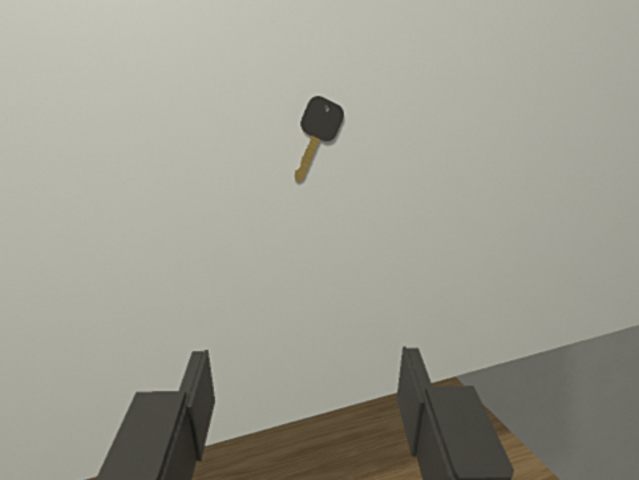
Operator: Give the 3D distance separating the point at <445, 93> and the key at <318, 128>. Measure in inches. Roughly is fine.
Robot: roughly 4 inches
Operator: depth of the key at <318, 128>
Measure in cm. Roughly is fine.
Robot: roughly 28 centimetres
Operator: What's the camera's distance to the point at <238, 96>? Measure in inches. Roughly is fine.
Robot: roughly 11 inches
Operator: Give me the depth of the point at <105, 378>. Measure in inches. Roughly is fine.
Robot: roughly 11 inches
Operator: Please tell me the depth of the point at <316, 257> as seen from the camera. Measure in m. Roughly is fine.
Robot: roughly 0.31 metres
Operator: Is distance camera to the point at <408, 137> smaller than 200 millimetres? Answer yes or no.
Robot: no
